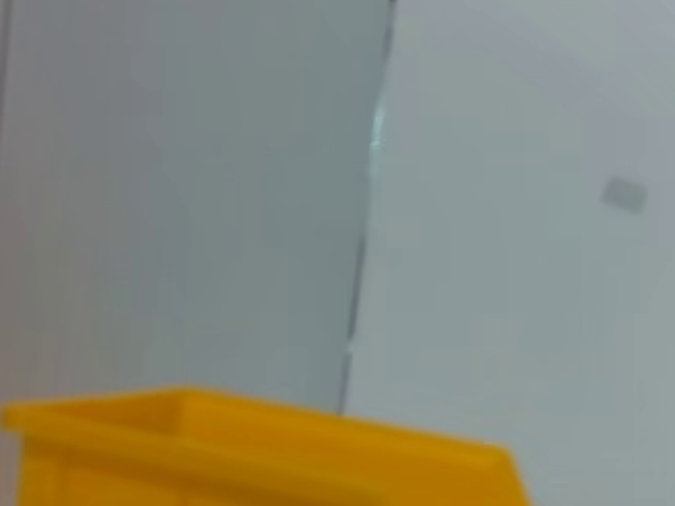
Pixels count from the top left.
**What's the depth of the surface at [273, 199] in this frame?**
Its depth is about 862 mm.

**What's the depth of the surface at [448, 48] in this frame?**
Its depth is about 966 mm.

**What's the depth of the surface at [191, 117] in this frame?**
Its depth is about 768 mm.

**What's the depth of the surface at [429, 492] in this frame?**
Its depth is about 580 mm.

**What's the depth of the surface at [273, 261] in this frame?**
Its depth is about 871 mm.

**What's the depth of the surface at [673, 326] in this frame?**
Its depth is about 891 mm.

